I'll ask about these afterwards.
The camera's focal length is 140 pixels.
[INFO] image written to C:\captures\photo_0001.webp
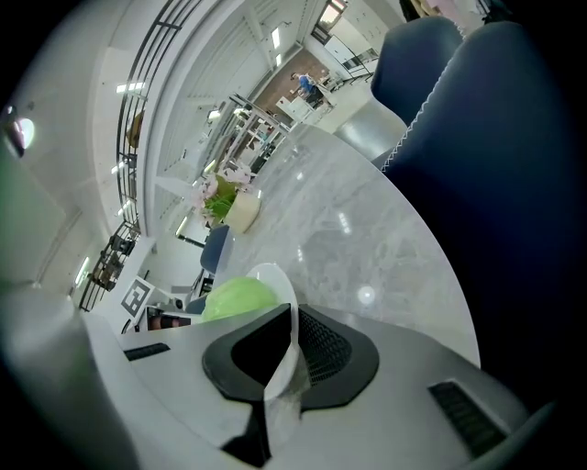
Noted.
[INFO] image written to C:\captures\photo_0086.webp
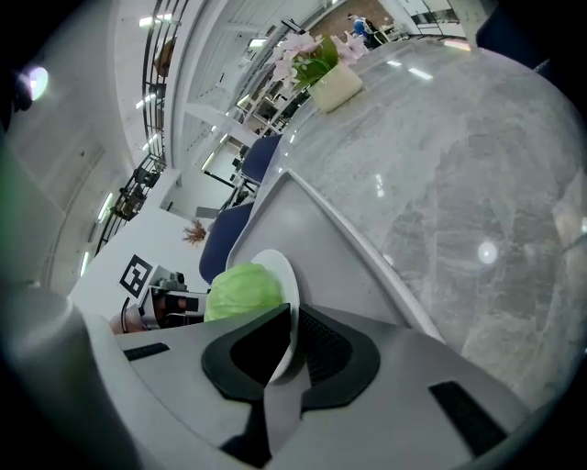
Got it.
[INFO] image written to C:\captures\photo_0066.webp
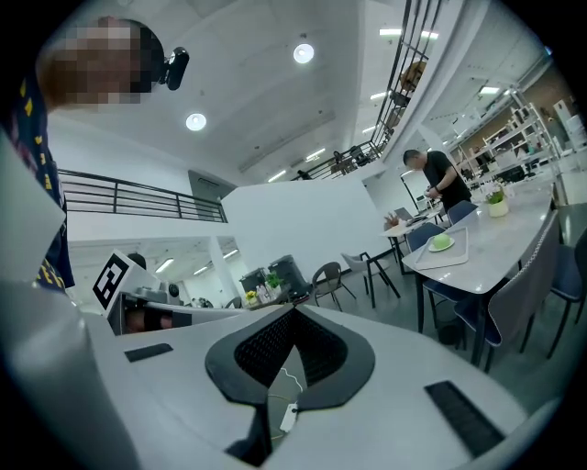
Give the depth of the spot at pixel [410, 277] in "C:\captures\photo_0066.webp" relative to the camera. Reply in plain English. Looking through the camera, the spot at pixel [410, 277] in "C:\captures\photo_0066.webp" is about 1666 millimeters away.
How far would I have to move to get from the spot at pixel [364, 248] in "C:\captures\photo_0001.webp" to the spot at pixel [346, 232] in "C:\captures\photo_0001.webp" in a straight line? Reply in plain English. Straight-line distance, the spot at pixel [364, 248] in "C:\captures\photo_0001.webp" to the spot at pixel [346, 232] in "C:\captures\photo_0001.webp": 27 millimeters.
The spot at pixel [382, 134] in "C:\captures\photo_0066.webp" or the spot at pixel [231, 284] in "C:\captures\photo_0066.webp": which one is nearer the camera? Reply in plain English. From the camera's viewpoint, the closer of the spot at pixel [382, 134] in "C:\captures\photo_0066.webp" and the spot at pixel [231, 284] in "C:\captures\photo_0066.webp" is the spot at pixel [231, 284] in "C:\captures\photo_0066.webp".
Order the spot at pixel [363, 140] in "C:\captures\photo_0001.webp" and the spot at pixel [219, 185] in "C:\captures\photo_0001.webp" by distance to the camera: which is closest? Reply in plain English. Between the spot at pixel [363, 140] in "C:\captures\photo_0001.webp" and the spot at pixel [219, 185] in "C:\captures\photo_0001.webp", the one closer to the camera is the spot at pixel [219, 185] in "C:\captures\photo_0001.webp".
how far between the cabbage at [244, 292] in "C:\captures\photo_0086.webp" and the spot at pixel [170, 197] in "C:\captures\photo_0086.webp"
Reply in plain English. Measured in 3D, the distance from the cabbage at [244, 292] in "C:\captures\photo_0086.webp" to the spot at pixel [170, 197] in "C:\captures\photo_0086.webp" is 5962 millimeters.
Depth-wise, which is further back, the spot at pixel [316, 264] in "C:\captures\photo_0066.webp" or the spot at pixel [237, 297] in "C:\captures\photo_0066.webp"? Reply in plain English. Of the spot at pixel [316, 264] in "C:\captures\photo_0066.webp" and the spot at pixel [237, 297] in "C:\captures\photo_0066.webp", the more distant from the viewpoint is the spot at pixel [316, 264] in "C:\captures\photo_0066.webp".
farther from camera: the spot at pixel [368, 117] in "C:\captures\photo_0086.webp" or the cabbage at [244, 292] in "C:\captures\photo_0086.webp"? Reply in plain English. Measured from the camera, the farther of the spot at pixel [368, 117] in "C:\captures\photo_0086.webp" and the cabbage at [244, 292] in "C:\captures\photo_0086.webp" is the spot at pixel [368, 117] in "C:\captures\photo_0086.webp".
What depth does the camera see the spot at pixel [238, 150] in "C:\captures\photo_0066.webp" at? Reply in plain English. The estimated depth of the spot at pixel [238, 150] in "C:\captures\photo_0066.webp" from the camera is 5187 millimeters.
